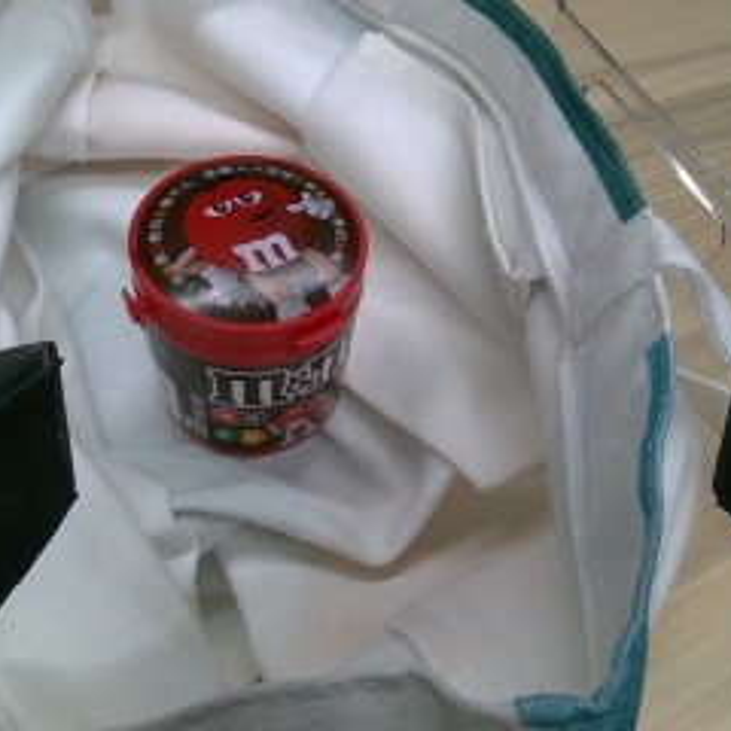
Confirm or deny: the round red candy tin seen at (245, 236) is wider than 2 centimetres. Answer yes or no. yes
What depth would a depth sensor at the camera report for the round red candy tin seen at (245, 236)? about 17.5 centimetres
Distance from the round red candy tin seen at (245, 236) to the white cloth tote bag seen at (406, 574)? about 11.7 centimetres
